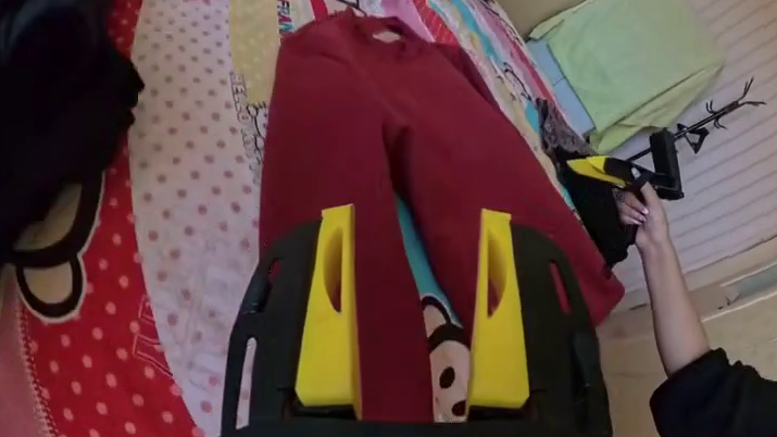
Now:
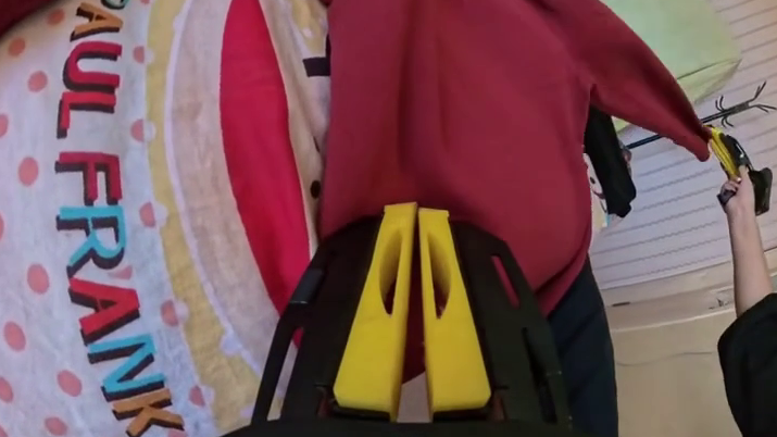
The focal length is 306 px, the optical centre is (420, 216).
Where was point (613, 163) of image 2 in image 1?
[608, 224]
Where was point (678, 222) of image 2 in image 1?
[684, 223]
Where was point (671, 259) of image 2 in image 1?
[681, 258]
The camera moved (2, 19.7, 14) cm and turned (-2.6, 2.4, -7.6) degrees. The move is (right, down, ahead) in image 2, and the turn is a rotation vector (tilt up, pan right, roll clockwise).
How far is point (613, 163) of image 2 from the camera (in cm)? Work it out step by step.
Match in image 1: (608, 224)
Lens distortion: too large to triangulate
Estimated depth ≈ 70.3 cm
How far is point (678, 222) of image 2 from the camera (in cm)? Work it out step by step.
Match in image 1: (684, 223)
Lens distortion: too large to triangulate
Estimated depth ≈ 188.6 cm
